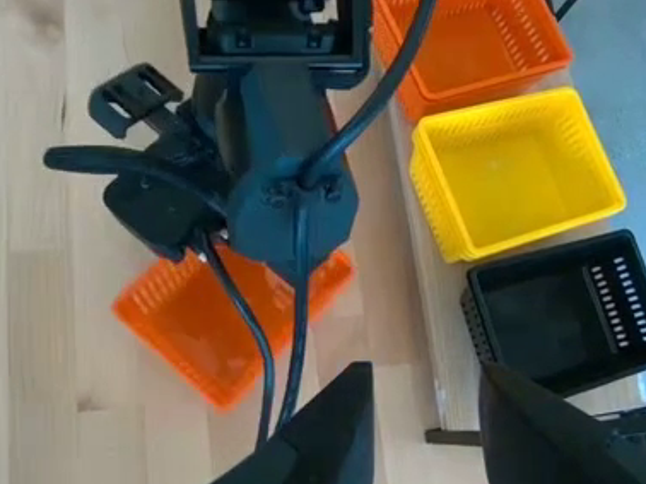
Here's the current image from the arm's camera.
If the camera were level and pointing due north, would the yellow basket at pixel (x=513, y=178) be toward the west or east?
east

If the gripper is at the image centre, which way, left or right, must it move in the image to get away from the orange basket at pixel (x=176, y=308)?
right

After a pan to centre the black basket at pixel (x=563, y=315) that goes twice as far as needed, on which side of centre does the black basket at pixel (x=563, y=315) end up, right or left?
left

